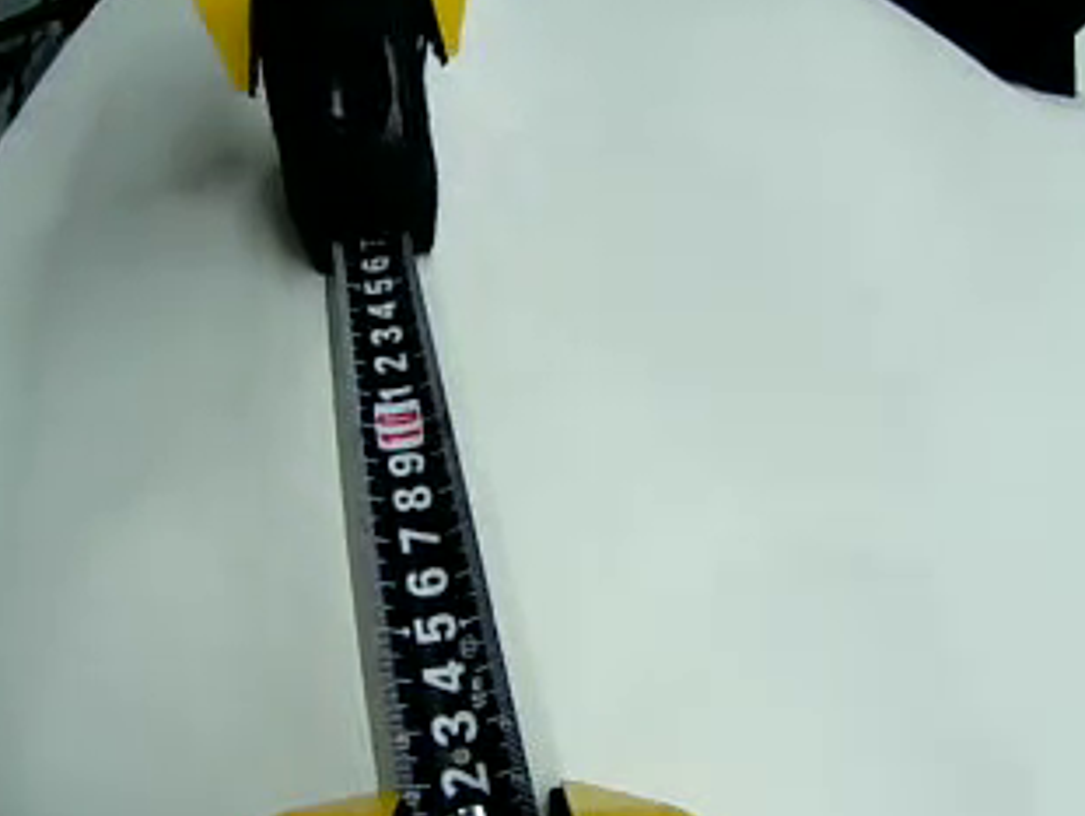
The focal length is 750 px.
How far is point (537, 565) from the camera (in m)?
0.158
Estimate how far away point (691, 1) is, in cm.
35.6
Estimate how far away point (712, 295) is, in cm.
20.6
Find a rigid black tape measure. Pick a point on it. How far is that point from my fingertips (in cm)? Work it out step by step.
Where the fingertips would meet: pixel (480, 786), depth ≈ 12.5 cm
Rigid black tape measure: pixel (425, 604), depth ≈ 14.1 cm
Forward = object depth - fingertip depth = 14.1 - 12.5 = 1.6 cm
Right of the fingertips ≈ -1.0 cm
Down from the fingertips ≈ -3.1 cm
Straight-line distance = √(forward² + right² + down²) = √(1.6² + (-1.0)² + (-3.1)²) = 3.6 cm
